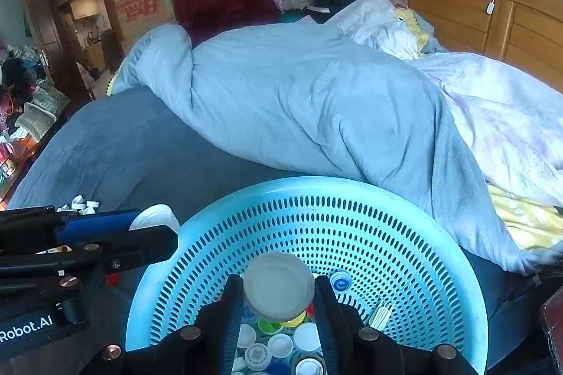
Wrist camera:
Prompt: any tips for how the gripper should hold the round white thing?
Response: grip it gently by opposite edges

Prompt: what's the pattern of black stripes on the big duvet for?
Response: no black stripes, it's plain blue

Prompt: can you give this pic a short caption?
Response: a robot gripper holds a round white cap over a basket of colorful lids on a bed.

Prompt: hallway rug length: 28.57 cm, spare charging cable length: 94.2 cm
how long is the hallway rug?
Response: the hallway rug is 28.57 cm long.

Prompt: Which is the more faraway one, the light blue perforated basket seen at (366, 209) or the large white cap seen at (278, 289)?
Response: The light blue perforated basket.

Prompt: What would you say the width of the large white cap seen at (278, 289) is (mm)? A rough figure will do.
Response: 32 millimeters.

